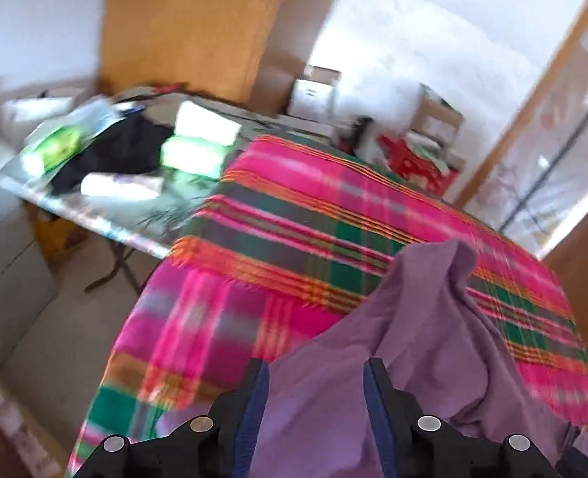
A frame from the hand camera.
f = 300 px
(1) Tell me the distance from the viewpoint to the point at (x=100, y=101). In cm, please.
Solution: 67.3cm
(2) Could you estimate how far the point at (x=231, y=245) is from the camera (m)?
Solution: 0.311m
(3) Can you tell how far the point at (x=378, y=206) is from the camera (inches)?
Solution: 17.7in
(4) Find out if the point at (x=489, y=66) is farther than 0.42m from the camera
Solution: Yep
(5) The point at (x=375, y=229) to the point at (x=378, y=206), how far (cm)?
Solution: 6.2cm
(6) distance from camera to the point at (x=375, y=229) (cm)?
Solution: 40.5cm
